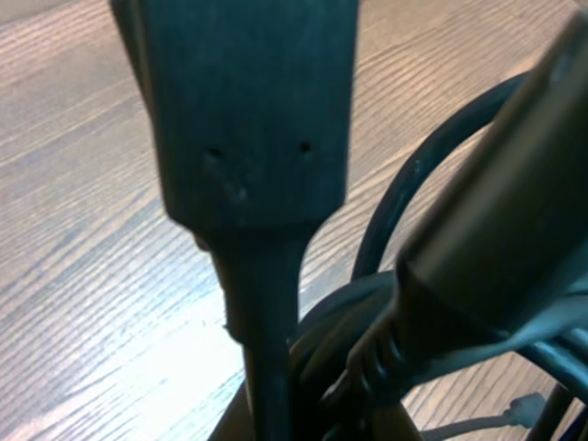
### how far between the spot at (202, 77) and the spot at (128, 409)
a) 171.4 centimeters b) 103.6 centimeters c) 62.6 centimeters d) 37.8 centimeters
d) 37.8 centimeters

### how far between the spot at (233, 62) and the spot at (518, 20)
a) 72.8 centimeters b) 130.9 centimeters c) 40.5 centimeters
a) 72.8 centimeters

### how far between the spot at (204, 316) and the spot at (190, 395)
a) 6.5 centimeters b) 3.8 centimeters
a) 6.5 centimeters

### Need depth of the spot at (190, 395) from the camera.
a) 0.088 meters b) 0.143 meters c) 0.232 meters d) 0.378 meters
d) 0.378 meters

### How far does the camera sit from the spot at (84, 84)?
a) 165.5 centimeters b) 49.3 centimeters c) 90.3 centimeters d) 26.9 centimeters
b) 49.3 centimeters

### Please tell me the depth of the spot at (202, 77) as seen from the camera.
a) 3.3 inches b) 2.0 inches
b) 2.0 inches

